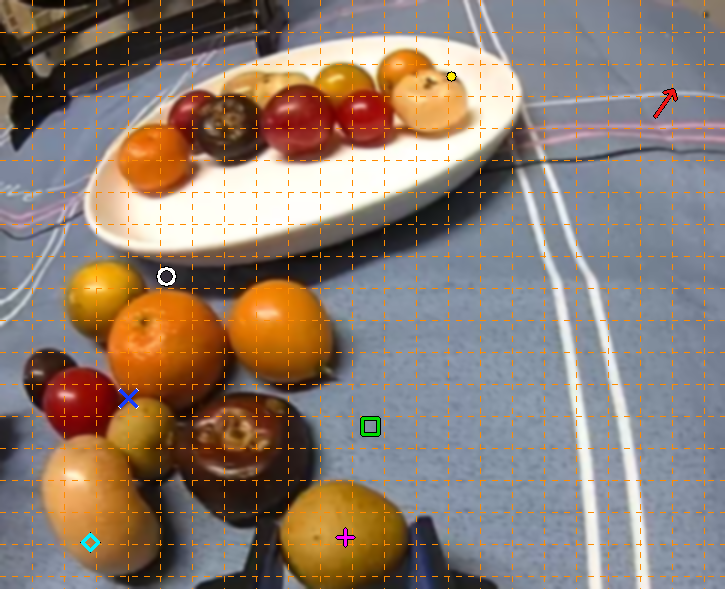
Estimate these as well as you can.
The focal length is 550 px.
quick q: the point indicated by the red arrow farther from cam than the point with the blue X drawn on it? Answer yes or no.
yes

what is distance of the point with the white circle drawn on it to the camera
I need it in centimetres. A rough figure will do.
26 cm

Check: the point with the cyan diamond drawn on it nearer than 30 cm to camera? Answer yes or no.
yes

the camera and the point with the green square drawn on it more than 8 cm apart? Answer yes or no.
yes

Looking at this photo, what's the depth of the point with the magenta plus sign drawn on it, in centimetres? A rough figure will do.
10 cm

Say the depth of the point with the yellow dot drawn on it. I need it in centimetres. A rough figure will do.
29 cm

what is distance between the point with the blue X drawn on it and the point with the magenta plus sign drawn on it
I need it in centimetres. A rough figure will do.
13 cm

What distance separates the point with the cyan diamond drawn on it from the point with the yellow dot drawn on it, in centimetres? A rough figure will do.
28 cm

